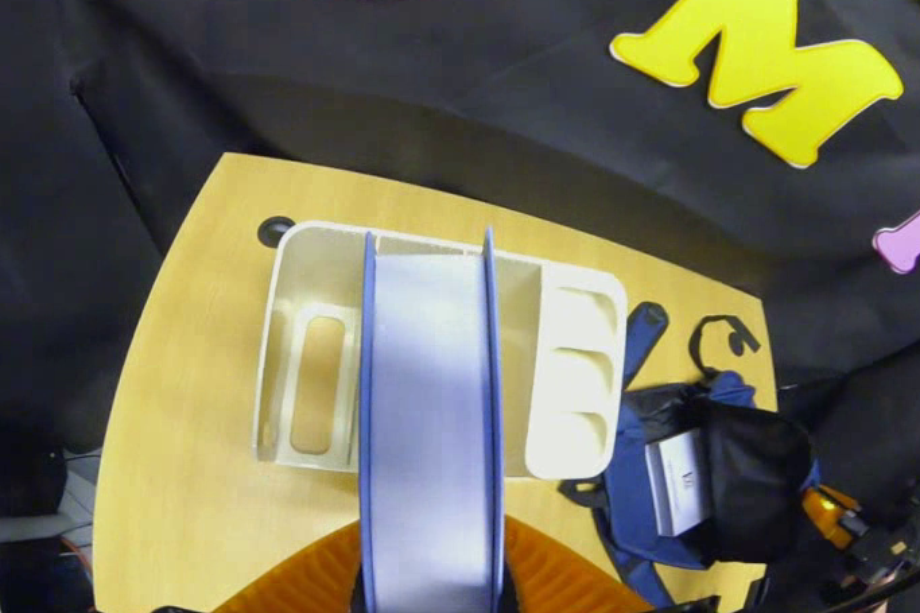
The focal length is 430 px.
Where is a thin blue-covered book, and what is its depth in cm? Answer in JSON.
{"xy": [433, 457], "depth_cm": 11.1}
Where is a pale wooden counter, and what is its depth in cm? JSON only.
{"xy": [186, 484], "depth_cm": 38.4}
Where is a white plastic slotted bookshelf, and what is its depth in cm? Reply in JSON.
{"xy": [577, 369], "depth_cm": 38.6}
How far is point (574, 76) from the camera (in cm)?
37.6
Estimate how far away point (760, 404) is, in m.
0.64
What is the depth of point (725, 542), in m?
0.44
